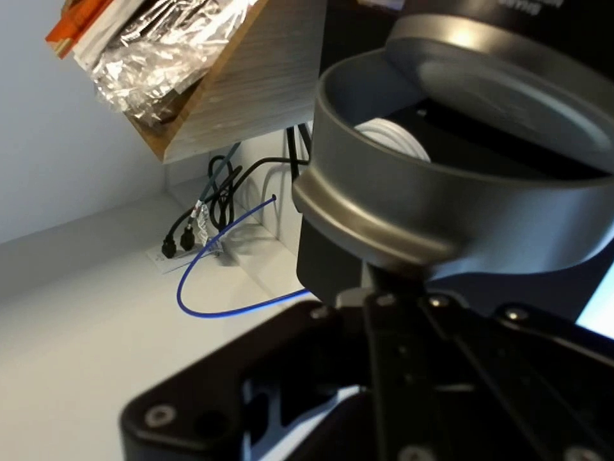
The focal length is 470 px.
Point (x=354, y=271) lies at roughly 358 mm from the camera.
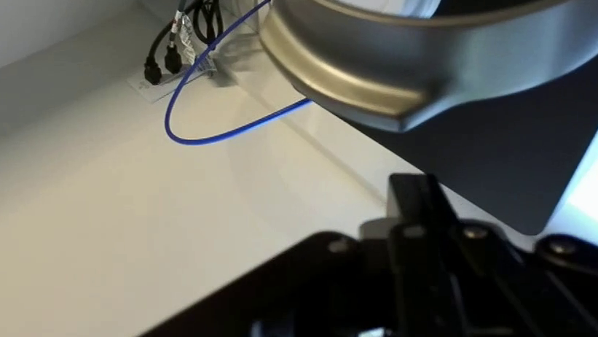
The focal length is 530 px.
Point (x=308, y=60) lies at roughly 157 mm from the camera.
